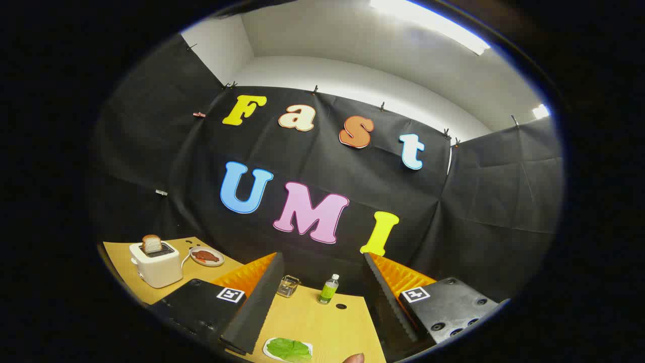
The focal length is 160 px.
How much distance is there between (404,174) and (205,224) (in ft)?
4.142

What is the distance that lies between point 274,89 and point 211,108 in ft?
1.786

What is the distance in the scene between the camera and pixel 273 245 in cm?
80.6

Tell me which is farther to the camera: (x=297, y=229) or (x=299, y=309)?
(x=297, y=229)

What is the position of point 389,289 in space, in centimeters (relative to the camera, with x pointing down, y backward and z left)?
(7.1, -7.8, -3.8)

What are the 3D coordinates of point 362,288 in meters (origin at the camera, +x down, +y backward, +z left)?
(0.673, -0.780, -0.205)

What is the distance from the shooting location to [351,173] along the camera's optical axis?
867mm

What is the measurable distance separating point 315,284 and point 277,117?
1.161m

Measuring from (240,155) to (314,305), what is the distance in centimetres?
99.4

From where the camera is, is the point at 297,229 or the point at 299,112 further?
the point at 299,112

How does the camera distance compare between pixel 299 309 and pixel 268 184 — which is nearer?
pixel 299 309

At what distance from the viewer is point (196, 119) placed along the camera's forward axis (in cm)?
84.8

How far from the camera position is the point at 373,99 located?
3.438ft

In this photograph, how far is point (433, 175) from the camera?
2.861 ft

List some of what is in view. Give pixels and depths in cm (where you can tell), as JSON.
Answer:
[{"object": "leafy greens", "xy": [289, 349]}, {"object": "white toaster", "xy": [156, 264]}, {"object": "plate", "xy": [207, 256], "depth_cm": 61.2}, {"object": "clear glass", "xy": [287, 286]}, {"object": "small green bottle", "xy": [328, 289], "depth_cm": 57.2}, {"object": "desk", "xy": [322, 322]}]

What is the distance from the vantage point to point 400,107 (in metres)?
1.014

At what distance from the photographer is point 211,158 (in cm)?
86.5

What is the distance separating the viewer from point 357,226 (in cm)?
82.8
